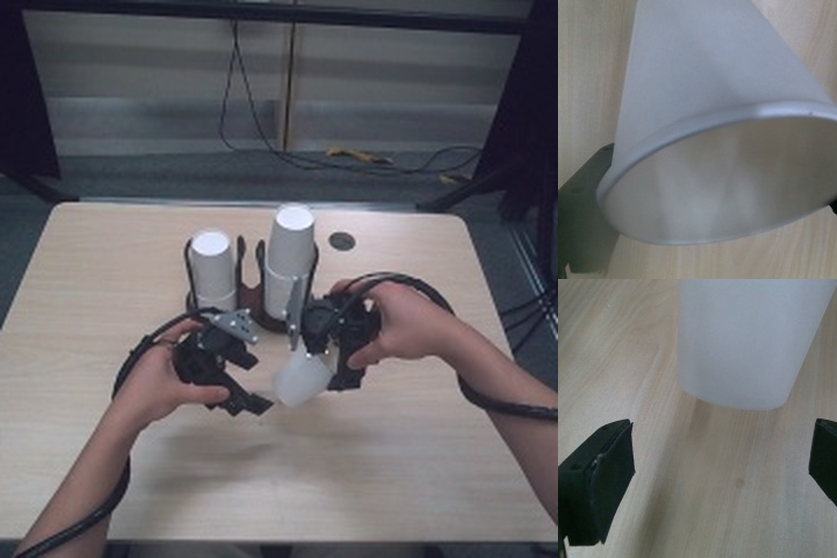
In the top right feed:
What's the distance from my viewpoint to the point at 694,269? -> ~0.221 metres.
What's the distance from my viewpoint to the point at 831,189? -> ~0.083 metres.
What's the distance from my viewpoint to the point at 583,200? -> ~0.066 metres.
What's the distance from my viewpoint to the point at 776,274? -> ~0.230 metres.
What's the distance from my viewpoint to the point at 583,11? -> ~0.165 metres.
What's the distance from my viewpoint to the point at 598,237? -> ~0.070 metres.
